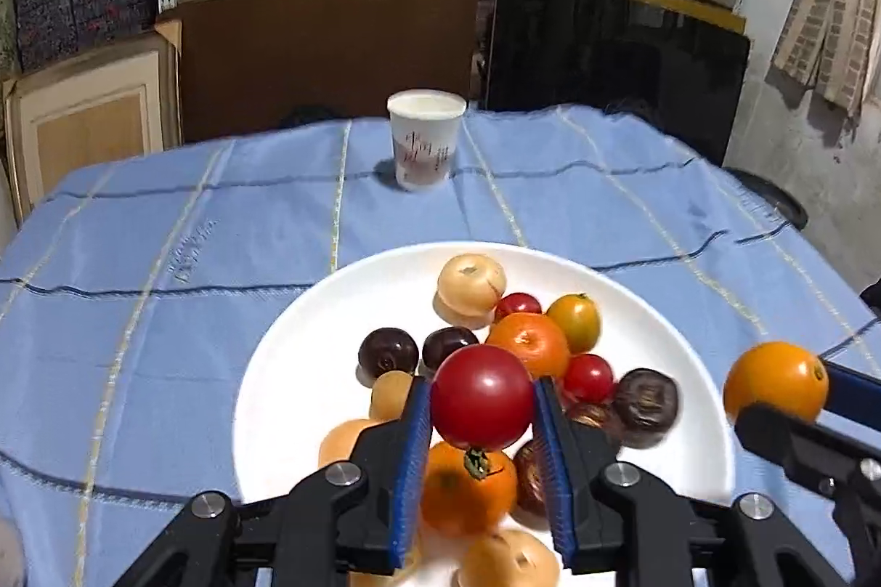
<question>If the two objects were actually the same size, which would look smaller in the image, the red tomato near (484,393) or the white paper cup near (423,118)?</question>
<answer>the white paper cup</answer>
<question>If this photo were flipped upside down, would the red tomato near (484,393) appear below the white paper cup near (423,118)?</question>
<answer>no</answer>
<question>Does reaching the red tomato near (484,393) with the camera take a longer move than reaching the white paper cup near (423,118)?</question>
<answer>no</answer>
